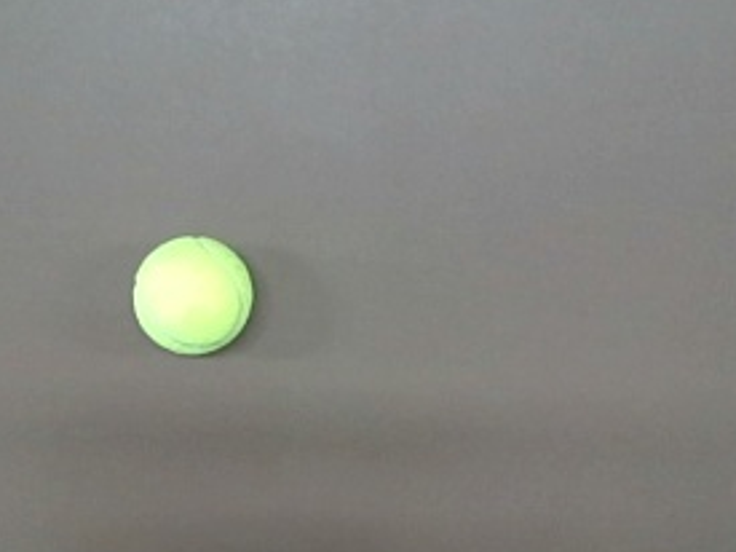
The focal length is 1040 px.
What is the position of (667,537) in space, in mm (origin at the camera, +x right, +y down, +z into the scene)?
(186, 163, 641)

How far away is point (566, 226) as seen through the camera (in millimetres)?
617

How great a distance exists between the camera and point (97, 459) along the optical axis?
62.5cm

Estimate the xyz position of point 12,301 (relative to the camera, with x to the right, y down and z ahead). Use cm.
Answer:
(-21.2, 1.5, 61.2)

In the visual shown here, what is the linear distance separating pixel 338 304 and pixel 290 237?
49mm

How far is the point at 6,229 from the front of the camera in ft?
1.991

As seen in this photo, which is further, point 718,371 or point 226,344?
point 718,371

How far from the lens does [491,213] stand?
2.017ft

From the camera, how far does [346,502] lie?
63.3 centimetres

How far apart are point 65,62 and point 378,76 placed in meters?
0.180

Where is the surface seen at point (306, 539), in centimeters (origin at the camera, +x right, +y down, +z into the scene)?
(-3.8, 16.4, 63.5)

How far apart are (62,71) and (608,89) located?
1.030 feet

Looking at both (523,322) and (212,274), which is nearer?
(212,274)

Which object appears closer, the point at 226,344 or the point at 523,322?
the point at 226,344

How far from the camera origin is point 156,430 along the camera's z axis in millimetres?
624

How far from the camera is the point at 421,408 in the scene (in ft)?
2.059

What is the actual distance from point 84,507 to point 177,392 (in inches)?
3.71

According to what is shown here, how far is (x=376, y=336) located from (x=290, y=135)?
5.05 inches

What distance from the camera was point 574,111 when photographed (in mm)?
609

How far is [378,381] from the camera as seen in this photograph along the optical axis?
24.59 inches

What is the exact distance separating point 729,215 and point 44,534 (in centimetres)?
45.7
